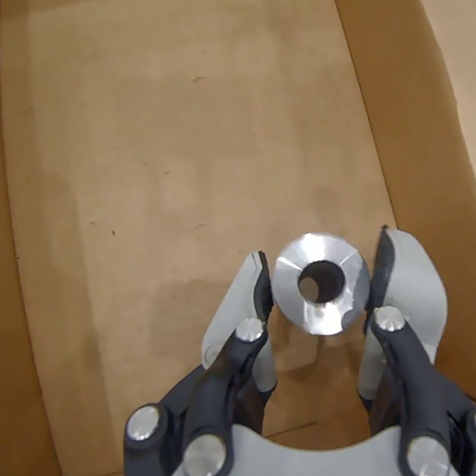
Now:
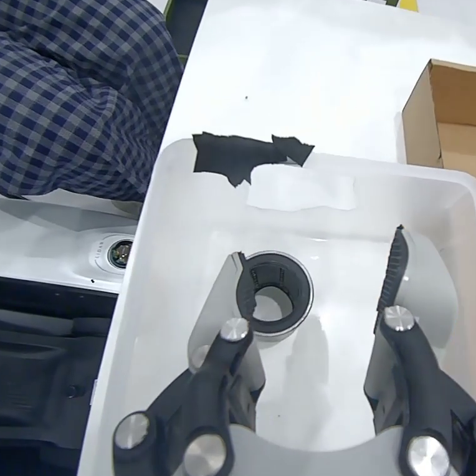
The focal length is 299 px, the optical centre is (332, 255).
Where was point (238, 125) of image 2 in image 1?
out of view
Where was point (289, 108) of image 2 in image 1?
out of view
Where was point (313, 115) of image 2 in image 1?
out of view
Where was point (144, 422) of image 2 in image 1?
on the gripper
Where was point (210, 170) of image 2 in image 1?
out of view
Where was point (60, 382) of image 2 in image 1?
out of view
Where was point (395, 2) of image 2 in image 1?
out of view
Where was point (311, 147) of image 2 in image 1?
out of view
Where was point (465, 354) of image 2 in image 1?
out of view
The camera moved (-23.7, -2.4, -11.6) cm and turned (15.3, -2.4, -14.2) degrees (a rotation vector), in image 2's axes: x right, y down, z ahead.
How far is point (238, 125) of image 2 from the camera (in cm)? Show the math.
Match in image 1: out of view, so can't triangulate
Depth by eye ~ 29.4 cm
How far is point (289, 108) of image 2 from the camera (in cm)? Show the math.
Match in image 1: out of view, so can't triangulate
Depth by eye ~ 31.0 cm
